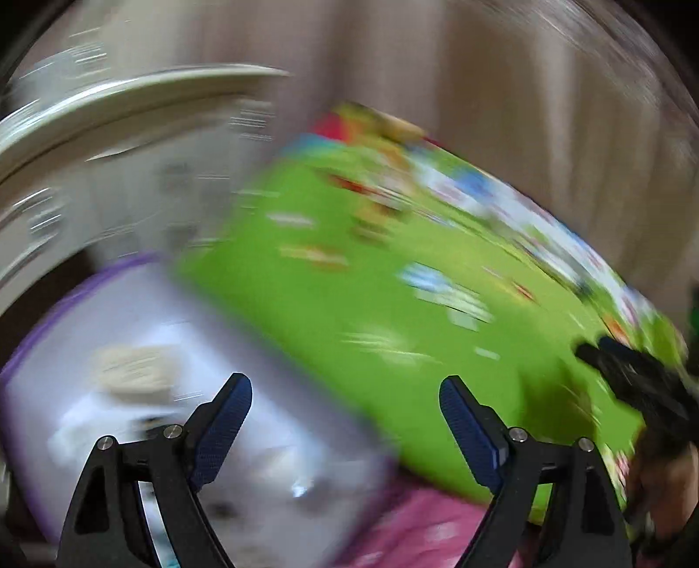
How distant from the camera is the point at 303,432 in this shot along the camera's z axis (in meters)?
0.238

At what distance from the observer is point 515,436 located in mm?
61

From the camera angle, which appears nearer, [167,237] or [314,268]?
[314,268]

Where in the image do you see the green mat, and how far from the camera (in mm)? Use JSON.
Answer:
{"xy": [393, 284], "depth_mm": 267}

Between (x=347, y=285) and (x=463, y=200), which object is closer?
(x=347, y=285)

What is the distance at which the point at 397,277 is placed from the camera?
27.8 cm

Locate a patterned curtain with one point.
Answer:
[481, 87]

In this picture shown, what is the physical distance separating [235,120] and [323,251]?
0.336 meters

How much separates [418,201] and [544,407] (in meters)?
0.376

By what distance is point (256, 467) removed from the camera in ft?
0.661

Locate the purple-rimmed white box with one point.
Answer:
[81, 291]

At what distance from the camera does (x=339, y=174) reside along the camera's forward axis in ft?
0.986

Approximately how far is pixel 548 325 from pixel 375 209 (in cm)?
28.3

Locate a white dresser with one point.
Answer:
(108, 144)

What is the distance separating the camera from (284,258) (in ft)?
0.715

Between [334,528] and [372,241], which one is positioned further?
[372,241]

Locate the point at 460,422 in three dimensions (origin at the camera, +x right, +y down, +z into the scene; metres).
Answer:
(0.040, 0.049, 0.081)

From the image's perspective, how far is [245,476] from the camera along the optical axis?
19.1 centimetres

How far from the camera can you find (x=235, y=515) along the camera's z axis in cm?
15.9

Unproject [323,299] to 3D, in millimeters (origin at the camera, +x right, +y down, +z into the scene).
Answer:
(-21, 13, 214)

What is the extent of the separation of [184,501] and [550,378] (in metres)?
0.319
